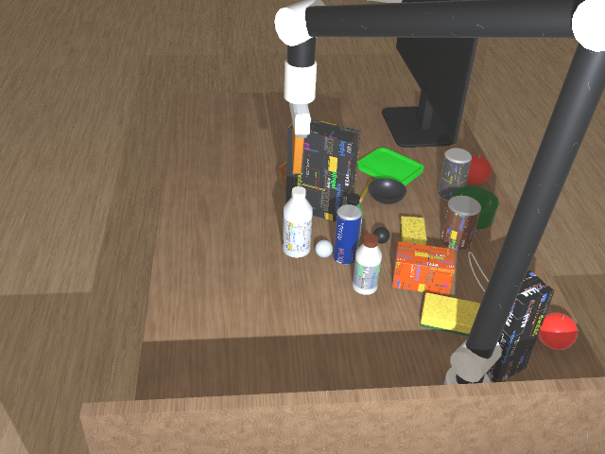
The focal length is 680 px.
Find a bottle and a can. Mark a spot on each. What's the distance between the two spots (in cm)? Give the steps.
Bottle: pixel (367, 266), depth: about 138.3 cm
Can: pixel (460, 222), depth: about 150.2 cm
Offset in the image plane: about 23.7 cm
Depth offset = 150.2 - 138.3 = 11.9 cm
Total distance = sqrt(offset in the image plane^2 + depth offset^2) = sqrt(23.7^2 + 11.9^2) = 26.5 cm
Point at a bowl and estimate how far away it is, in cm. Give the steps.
Pixel: (387, 190)
Edges: (369, 191), (406, 191)
Size in the image = 406 - 369 = 37 px
Real size: about 9.3 cm
Distance from the camera = focal length * real size / size in the image = 680 * 9.3 / 37 = 170.9 cm
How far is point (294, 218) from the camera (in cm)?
144.9
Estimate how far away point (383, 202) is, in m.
1.665
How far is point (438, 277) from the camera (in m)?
1.412
